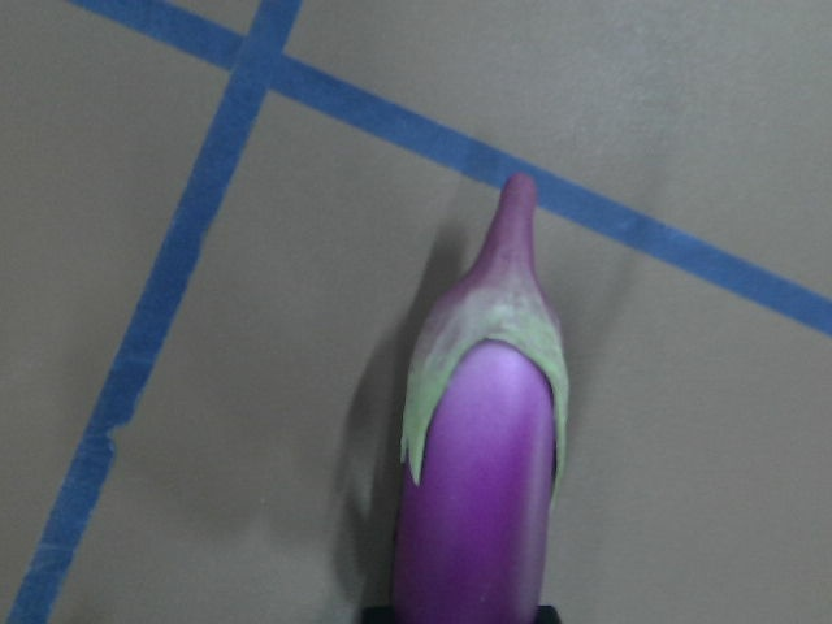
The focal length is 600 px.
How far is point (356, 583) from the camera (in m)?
0.17
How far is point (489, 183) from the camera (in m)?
0.17
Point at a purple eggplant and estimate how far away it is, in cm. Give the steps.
Pixel: (484, 429)
Edge pixels: (407, 395), (565, 405)
Span in pixels = √((565 - 407)² + (405 - 395)²) = 158 px
Real span ≈ 3.5 cm
Distance from the camera = focal length × real span / span in pixels = 600 × 3.5 / 158 = 13.3 cm
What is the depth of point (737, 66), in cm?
17.3
